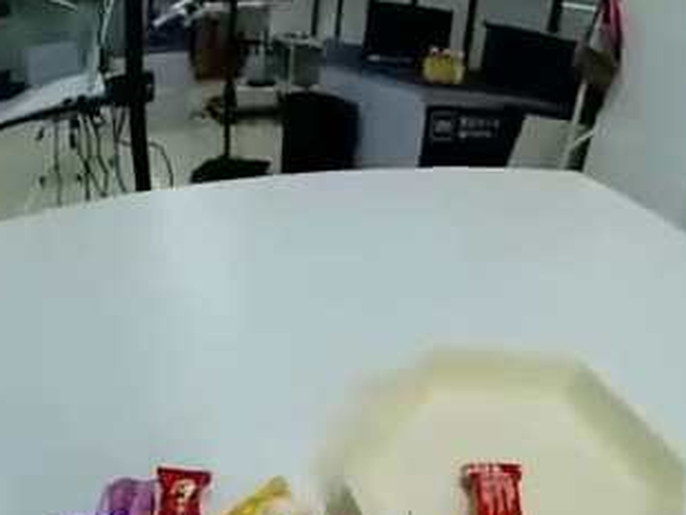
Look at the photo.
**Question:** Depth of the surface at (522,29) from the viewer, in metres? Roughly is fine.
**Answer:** Approximately 2.92 metres.

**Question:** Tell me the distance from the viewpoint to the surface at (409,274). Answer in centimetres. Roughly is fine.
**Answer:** Looks like 46 centimetres.

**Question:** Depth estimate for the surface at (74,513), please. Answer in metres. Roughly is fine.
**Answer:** Around 0.20 metres.

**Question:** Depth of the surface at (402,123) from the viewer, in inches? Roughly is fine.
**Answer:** 86 inches, roughly.

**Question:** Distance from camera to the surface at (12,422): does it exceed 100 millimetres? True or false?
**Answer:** true

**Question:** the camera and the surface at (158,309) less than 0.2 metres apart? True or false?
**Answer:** false

